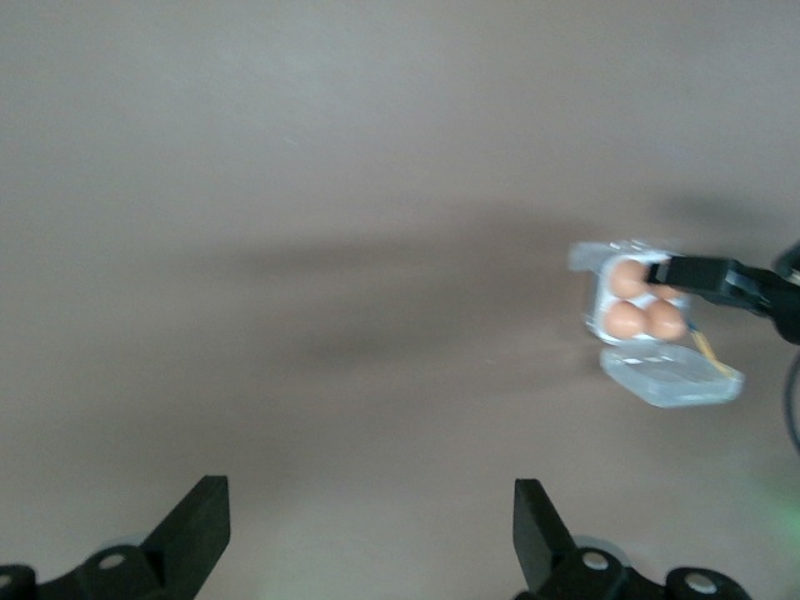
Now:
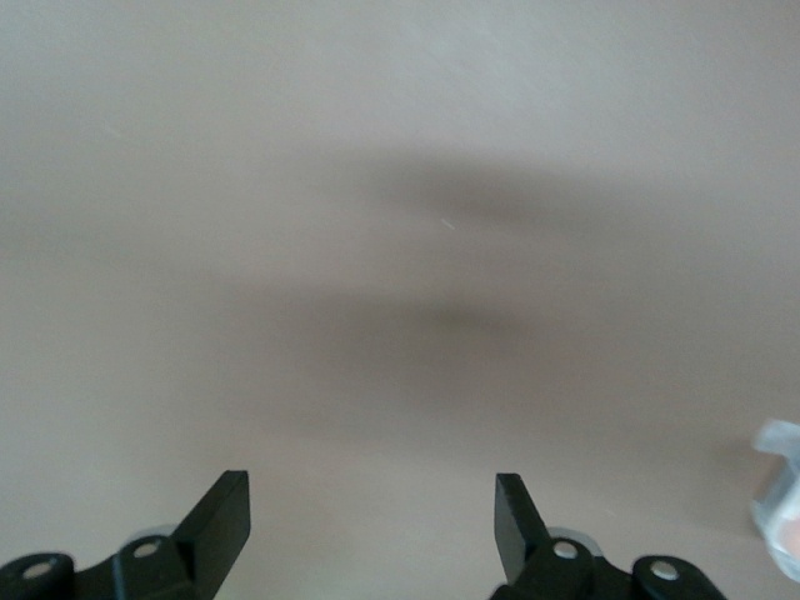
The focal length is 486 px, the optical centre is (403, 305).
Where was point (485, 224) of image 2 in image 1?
[320, 133]
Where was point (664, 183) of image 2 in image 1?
[442, 72]
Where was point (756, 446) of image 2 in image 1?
[571, 268]
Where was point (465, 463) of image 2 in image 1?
[363, 355]
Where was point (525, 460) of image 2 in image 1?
[411, 336]
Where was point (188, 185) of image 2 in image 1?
[35, 153]
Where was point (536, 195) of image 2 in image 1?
[353, 100]
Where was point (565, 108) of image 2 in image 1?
[355, 26]
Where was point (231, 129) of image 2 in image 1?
[69, 90]
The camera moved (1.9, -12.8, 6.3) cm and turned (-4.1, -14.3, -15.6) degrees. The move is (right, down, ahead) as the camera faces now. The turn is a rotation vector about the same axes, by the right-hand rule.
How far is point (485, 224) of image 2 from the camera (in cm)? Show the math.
In image 1: (320, 133)
Lens distortion: small
With the camera's turn undone = (320, 133) rotated by (4.1, 14.3, 15.6) degrees = (496, 93)
Shift in y = 93 − 224 = -131 px
Pixels from centre = 93 − 305 = -212 px
Depth = (focal length × move down − pixels from centre × move ahead) / shift = (486 × (-12.8) − (-212) × 6.3) / (-131) = (-6220.8 − (-1335.6)) / (-131) = -4885.2 / (-131) = 37.3 cm
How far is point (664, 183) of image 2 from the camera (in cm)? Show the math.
In image 1: (442, 72)
Lens distortion: small
With the camera's turn undone = (442, 72) rotated by (4.1, 14.3, 15.6) degrees = (647, 48)
Shift in y = 48 − 183 = -135 px
Pixels from centre = 48 − 305 = -257 px
Depth = (focal length × move down − pixels from centre × move ahead) / shift = (486 × (-12.8) − (-257) × 6.3) / (-135) = (-6220.8 − (-1619.1)) / (-135) = -4601.7 / (-135) = 34.1 cm
